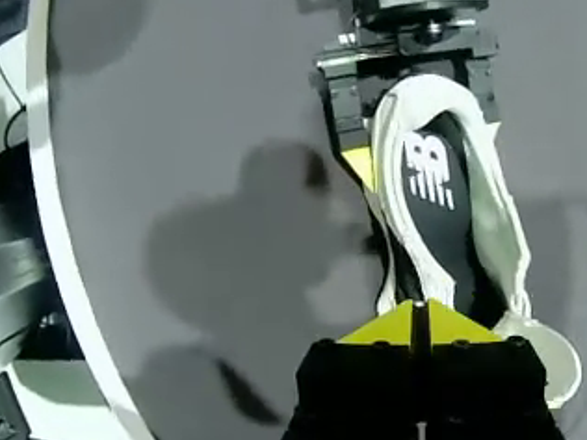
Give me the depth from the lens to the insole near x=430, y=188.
Depth: 0.272 m.
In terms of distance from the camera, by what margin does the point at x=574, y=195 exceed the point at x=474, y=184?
by 0.040 m
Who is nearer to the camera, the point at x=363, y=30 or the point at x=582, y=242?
I'd say the point at x=363, y=30.
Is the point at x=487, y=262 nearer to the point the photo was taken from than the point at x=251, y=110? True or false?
true
